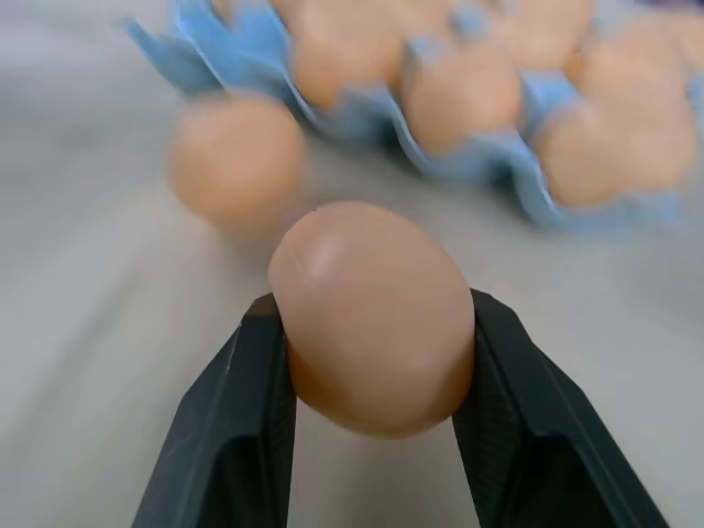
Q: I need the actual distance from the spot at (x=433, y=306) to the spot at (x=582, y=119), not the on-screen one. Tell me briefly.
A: About 10.5 cm.
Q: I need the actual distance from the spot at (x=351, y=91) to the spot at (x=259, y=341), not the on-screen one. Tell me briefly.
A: About 11.7 cm.
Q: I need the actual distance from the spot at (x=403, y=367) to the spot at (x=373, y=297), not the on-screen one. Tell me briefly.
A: About 1.2 cm.
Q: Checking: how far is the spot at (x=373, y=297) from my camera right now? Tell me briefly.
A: About 7.0 cm.
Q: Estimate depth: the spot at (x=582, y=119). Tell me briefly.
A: Somewhere near 13.8 cm.
